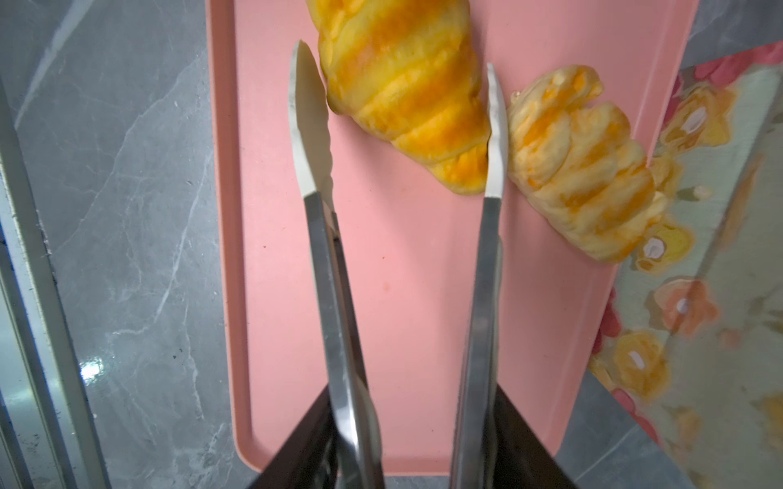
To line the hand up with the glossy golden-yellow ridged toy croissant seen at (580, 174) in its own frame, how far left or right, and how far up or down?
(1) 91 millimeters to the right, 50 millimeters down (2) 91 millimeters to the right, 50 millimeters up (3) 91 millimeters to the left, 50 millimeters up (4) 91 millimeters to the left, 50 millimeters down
2

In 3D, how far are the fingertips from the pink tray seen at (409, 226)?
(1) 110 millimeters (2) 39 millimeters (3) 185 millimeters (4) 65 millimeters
1

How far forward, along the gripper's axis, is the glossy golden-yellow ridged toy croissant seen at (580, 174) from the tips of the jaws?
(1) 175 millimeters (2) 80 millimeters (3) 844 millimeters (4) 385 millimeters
2

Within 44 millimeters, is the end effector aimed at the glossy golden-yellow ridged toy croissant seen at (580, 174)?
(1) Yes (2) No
2

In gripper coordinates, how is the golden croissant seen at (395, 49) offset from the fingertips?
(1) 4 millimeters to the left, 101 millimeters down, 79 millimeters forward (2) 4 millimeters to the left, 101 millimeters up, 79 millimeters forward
2

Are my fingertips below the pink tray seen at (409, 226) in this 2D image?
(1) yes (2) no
1

